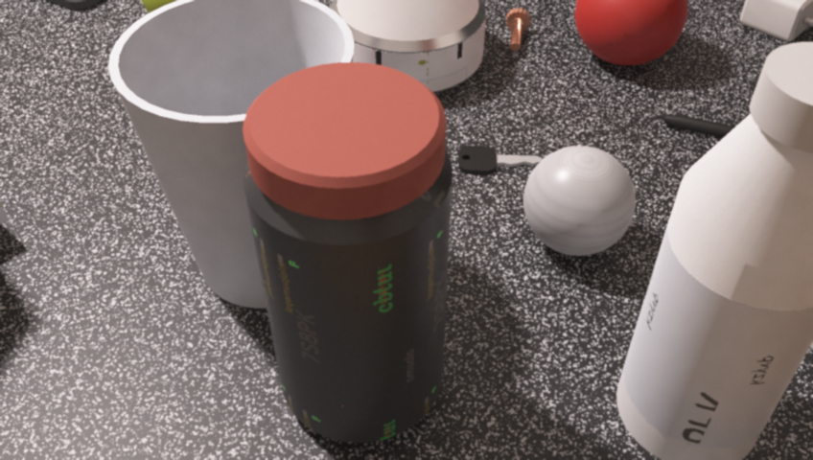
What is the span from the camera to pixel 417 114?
22.6 centimetres

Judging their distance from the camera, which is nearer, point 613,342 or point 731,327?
point 731,327

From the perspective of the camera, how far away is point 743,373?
0.247 metres

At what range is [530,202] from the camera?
34.3 cm

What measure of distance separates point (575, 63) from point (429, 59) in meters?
0.095

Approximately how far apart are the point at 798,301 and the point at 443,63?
0.812ft

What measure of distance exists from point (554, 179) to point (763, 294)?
0.123 m

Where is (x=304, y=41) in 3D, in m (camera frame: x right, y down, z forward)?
(-0.040, -0.073, 0.320)

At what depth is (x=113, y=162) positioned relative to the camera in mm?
406

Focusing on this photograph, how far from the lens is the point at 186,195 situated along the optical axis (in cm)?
29.1

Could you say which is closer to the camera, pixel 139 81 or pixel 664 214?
pixel 139 81

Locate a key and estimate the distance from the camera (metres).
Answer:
[489, 160], 0.402 metres

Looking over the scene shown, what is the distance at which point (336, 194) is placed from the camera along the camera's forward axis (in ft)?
0.685

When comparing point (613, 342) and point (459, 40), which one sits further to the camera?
point (459, 40)

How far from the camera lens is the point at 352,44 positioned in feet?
0.945

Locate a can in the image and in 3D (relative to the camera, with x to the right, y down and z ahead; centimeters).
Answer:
[418, 37], at (0.6, -9.8, 42.1)

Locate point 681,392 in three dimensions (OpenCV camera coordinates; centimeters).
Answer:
(8.8, 5.2, 26.3)

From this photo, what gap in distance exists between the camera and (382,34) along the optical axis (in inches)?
16.70

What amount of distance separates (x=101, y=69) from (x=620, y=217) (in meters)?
0.302
